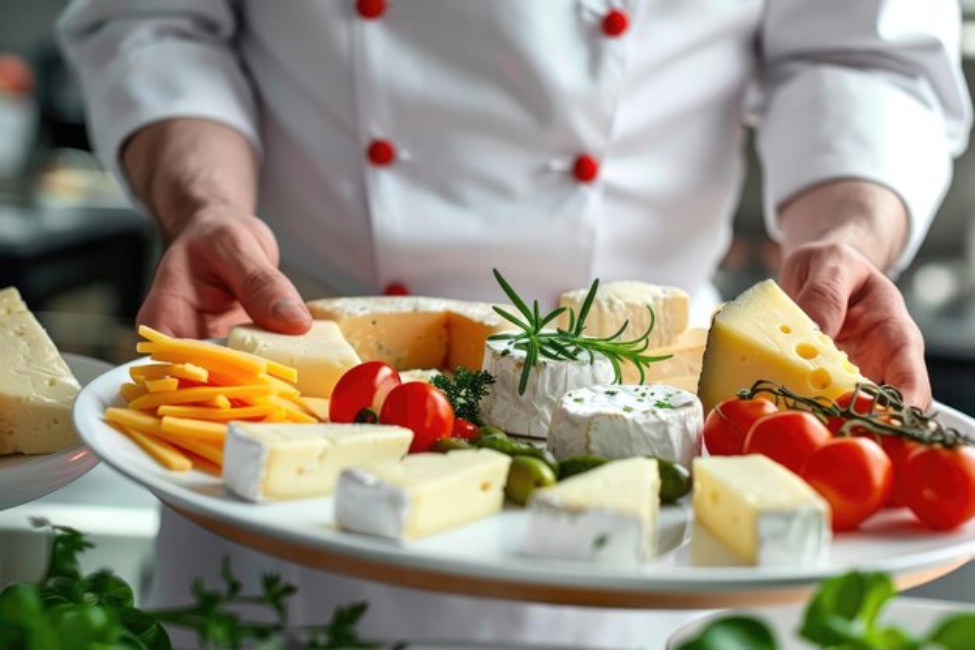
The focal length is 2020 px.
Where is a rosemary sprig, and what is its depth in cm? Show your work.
Position in the image: (570, 335)
Opposite edges: (494, 309), (668, 357)
Apparent span = sqrt((668 - 494)^2 + (357 - 309)^2) = 180 px
True span ≈ 11.0 cm
Distance = focal length * true span / apparent span = 2020 * 11.0 / 180 = 123.4 cm
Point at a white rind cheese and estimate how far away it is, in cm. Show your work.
Position in the image: (302, 455)
Opposite edges: (223, 468), (411, 440)
Apparent span = sqrt((411 - 223)^2 + (468 - 440)^2) = 190 px
True span ≈ 9.8 cm
Distance = focal length * true span / apparent span = 2020 * 9.8 / 190 = 104.2 cm
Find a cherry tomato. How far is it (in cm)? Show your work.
Position in the image: (851, 479)
Opposite edges: (834, 438), (868, 516)
Apparent span = sqrt((868 - 834)^2 + (516 - 438)^2) = 85 px
True span ≈ 4.4 cm
Distance = focal length * true span / apparent span = 2020 * 4.4 / 85 = 104.6 cm
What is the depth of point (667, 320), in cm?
137.6
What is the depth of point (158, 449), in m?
1.081
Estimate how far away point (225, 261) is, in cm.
134.3
